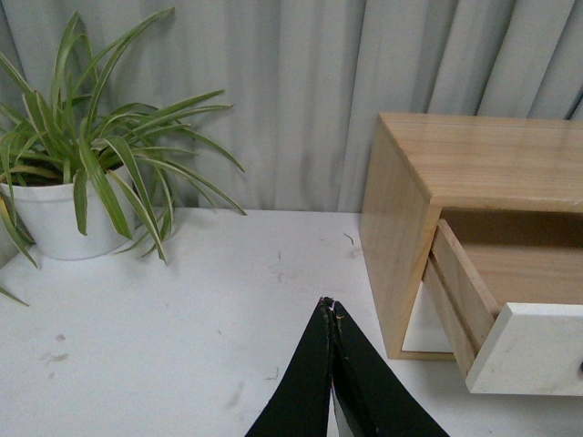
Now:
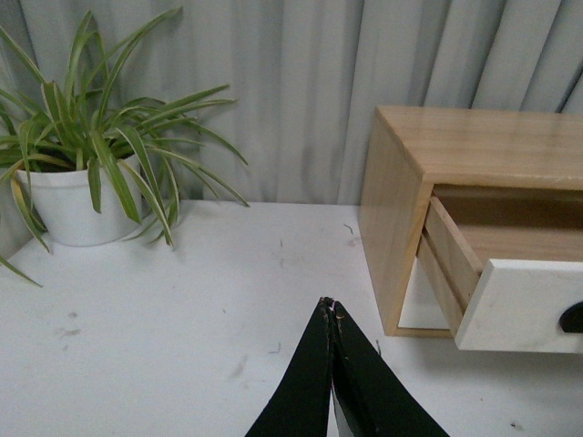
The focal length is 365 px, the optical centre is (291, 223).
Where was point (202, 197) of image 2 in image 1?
[198, 204]
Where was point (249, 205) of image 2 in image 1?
[246, 213]
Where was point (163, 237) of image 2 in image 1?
[156, 250]
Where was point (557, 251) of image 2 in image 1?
[572, 274]
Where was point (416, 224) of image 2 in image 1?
[423, 248]
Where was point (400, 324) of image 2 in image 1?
[404, 347]
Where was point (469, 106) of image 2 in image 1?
[475, 112]
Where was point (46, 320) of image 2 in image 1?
[32, 343]
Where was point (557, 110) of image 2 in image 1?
[566, 116]
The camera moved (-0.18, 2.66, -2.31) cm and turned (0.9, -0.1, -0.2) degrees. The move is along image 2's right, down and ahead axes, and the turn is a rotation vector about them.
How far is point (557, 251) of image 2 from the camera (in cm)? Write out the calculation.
Match in image 1: (572, 274)
Lens distortion: small
With the camera's turn undone = (572, 274) rotated by (-0.9, 0.1, 0.2) degrees = (573, 281)
Parallax in y = 281 - 251 = 30 px
Pixels from centre = 281 - 223 = 58 px
Depth = (focal length * move down - pixels from centre * move ahead) / parallax = (365 * 2.66 - 58 * (-2.31)) / 30 = (970.9 - (-133.98)) / 30 = 1104.88 / 30 = 36.8 cm
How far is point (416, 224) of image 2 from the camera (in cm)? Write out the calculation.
Match in image 1: (423, 248)
Lens distortion: small
With the camera's turn undone = (423, 248) rotated by (-0.9, 0.1, 0.2) degrees = (424, 254)
Parallax in y = 254 - 224 = 30 px
Pixels from centre = 254 - 223 = 31 px
Depth = (focal length * move down - pixels from centre * move ahead) / parallax = (365 * 2.66 - 31 * (-2.31)) / 30 = (970.9 - (-71.61)) / 30 = 1042.51 / 30 = 34.8 cm
